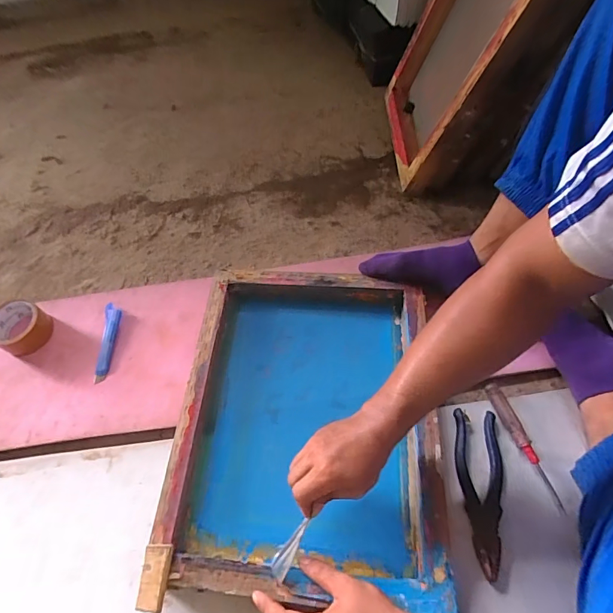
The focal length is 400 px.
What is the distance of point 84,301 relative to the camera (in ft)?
2.317

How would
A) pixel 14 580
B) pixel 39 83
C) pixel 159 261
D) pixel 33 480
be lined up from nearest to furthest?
pixel 14 580 < pixel 33 480 < pixel 159 261 < pixel 39 83

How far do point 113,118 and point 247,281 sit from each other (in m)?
0.713

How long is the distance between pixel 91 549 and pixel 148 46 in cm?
134.9

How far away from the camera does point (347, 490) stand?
17.66 inches

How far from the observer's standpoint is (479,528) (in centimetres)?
51.5

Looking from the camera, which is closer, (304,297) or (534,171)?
(534,171)

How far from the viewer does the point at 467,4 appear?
0.742 metres

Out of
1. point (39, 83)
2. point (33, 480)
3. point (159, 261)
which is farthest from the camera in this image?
point (39, 83)

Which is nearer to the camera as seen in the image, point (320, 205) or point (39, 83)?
point (320, 205)

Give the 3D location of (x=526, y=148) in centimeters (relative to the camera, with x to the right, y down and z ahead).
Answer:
(29.7, -21.7, 55.2)

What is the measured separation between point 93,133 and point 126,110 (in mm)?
109

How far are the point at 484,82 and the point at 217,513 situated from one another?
0.746m

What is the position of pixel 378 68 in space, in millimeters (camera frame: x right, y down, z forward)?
(183, -614, 1013)

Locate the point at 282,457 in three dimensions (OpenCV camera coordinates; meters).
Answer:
(-0.036, 0.213, 0.567)

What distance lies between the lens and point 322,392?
620 mm

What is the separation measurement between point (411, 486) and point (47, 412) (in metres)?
0.551

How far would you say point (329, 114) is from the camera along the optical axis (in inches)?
38.50

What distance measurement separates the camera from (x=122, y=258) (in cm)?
77.5

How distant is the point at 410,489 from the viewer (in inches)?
21.39

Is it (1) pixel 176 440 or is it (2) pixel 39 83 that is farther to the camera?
(2) pixel 39 83

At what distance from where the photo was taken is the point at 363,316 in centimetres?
66.8

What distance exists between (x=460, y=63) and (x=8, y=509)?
1.132 m
